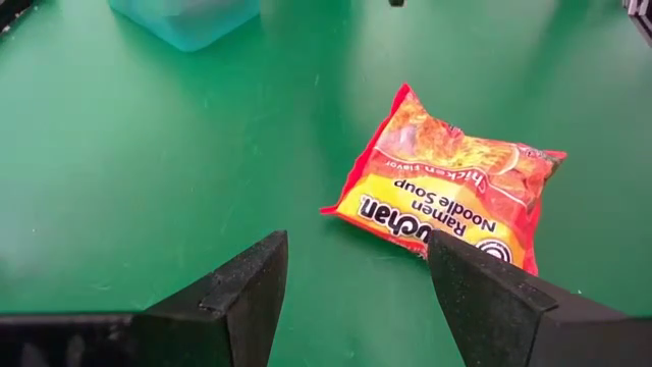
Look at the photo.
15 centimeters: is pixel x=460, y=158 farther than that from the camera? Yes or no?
yes
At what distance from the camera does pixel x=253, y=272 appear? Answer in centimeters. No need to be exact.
7 centimeters
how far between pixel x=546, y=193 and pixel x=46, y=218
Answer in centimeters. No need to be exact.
38 centimeters
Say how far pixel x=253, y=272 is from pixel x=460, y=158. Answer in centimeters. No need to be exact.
19 centimeters
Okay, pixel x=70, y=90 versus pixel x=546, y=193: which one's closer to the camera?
pixel x=546, y=193
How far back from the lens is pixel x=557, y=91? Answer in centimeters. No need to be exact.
31 centimeters
